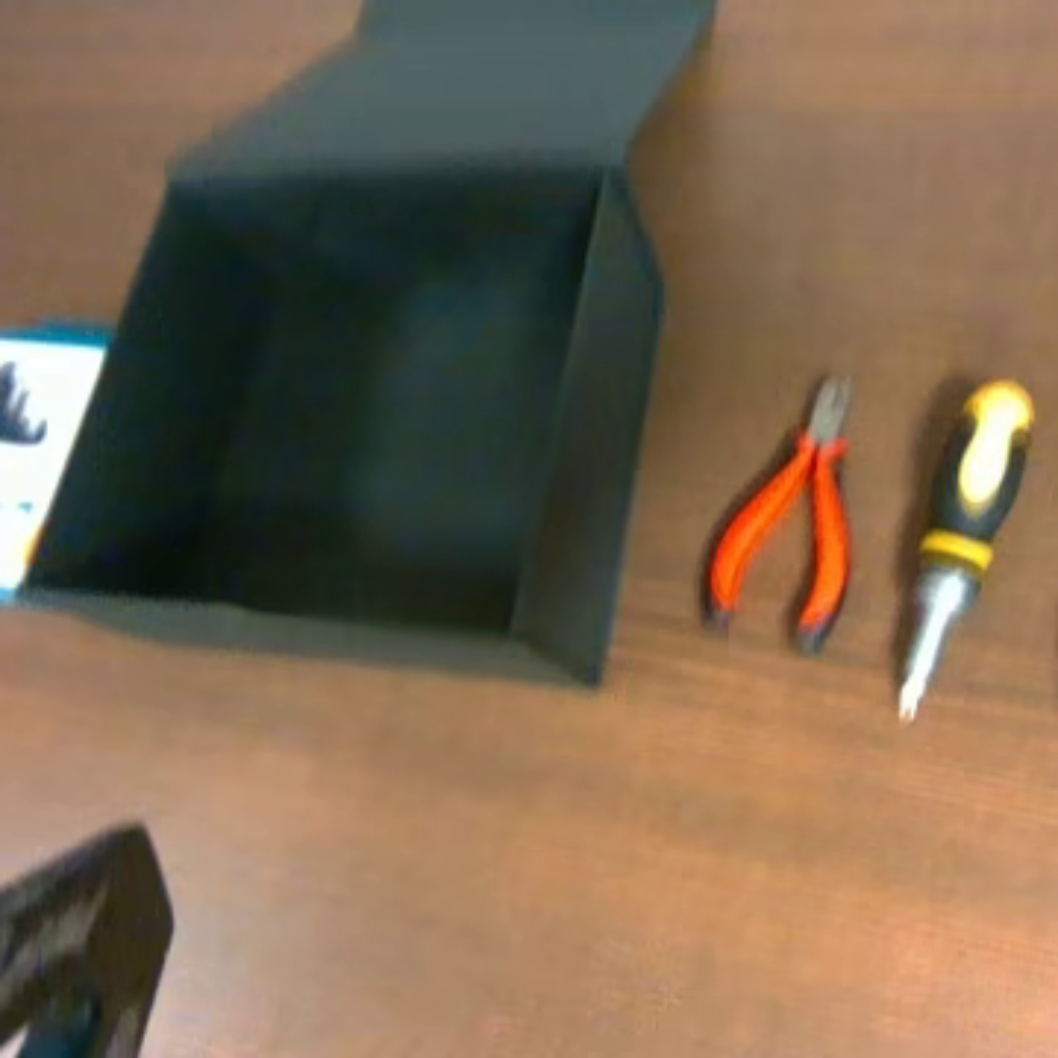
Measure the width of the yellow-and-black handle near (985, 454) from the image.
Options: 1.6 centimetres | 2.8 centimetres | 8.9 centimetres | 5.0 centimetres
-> 2.8 centimetres
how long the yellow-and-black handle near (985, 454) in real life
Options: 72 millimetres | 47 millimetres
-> 72 millimetres
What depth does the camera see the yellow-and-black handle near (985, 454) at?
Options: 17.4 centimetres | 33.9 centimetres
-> 33.9 centimetres
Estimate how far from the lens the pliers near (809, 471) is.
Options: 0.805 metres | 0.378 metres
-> 0.378 metres
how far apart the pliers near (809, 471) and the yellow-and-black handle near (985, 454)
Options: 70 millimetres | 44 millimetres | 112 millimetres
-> 70 millimetres
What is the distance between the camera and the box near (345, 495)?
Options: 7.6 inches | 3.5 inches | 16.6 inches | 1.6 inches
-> 16.6 inches
